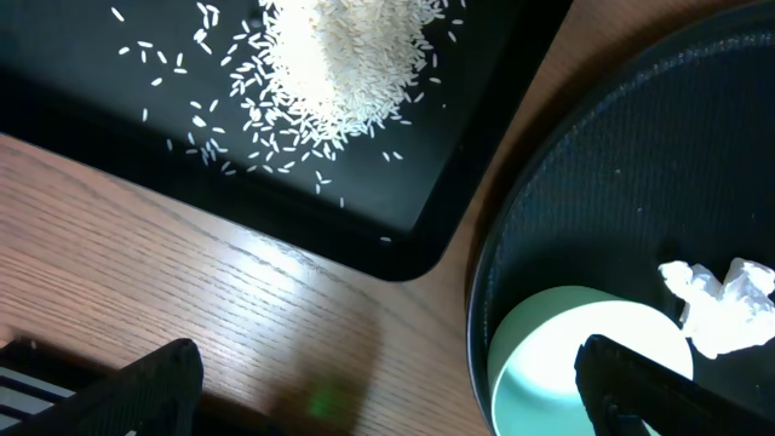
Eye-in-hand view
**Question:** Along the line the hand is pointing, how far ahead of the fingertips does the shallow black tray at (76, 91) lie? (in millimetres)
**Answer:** 142 mm along the approach axis.

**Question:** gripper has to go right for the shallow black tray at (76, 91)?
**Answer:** Nope

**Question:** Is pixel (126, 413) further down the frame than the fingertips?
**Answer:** Yep.

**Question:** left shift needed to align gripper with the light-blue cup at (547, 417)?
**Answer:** Nope

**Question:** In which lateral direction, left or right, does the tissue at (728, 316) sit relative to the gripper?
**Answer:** Right for the tissue at (728, 316).

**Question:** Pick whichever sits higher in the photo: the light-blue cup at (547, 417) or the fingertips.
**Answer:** In the photo, the fingertips appear higher than the light-blue cup at (547, 417).

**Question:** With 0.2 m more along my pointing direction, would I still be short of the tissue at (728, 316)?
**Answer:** Nope

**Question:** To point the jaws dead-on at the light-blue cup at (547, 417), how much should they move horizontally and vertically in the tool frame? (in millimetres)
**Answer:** Shift 104 mm to the right and 158 mm down.

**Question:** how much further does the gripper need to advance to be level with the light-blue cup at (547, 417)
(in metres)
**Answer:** Approx. 0.102 m.

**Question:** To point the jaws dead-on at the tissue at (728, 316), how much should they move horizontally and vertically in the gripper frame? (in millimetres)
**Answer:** Aligning the claw with the tissue at (728, 316) in the gripper's own frame takes 219 mm to the right and 95 mm down.

